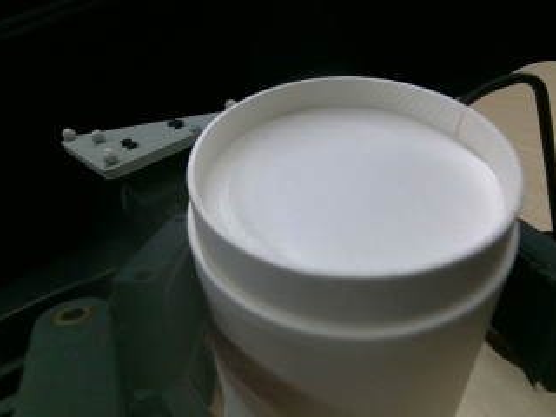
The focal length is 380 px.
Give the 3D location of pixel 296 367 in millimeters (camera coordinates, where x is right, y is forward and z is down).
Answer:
(3, 65, 27)

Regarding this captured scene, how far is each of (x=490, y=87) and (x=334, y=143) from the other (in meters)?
0.154

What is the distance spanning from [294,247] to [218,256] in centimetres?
1.3

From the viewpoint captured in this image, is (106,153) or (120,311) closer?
(120,311)

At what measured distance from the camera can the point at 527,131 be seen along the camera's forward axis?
0.388 meters

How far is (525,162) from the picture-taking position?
1.122 feet

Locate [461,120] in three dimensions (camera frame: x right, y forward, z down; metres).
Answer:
(0.041, 0.081, -0.020)

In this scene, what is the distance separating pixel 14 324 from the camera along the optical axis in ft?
1.161

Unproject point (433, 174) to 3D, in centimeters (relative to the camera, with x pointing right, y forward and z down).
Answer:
(3.2, 7.6, -0.7)

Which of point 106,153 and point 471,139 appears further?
point 106,153

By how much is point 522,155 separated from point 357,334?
38.1cm

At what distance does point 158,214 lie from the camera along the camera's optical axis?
16.0cm

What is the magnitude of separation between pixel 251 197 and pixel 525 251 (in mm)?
58

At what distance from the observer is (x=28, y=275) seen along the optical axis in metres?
0.417

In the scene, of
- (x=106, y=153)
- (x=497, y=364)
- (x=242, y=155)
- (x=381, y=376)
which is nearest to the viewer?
(x=381, y=376)

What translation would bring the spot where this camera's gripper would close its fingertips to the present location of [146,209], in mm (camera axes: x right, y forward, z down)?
(-70, 45, -8)

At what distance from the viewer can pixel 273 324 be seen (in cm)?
6.0

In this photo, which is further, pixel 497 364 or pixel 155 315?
pixel 497 364

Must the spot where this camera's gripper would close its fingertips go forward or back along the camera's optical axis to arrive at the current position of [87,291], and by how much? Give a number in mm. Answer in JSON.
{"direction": "forward", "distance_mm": 248}

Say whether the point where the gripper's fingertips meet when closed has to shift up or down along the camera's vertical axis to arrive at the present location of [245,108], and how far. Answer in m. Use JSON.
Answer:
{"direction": "up", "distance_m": 0.032}

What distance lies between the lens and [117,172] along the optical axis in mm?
148

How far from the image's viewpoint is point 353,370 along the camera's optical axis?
62 millimetres

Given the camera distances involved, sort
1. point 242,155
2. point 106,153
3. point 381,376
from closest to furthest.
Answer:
point 381,376
point 242,155
point 106,153

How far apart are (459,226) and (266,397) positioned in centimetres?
5.0

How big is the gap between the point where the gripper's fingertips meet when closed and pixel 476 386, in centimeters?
14.9

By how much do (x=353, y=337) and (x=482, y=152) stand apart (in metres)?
0.049

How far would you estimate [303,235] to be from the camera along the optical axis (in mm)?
68
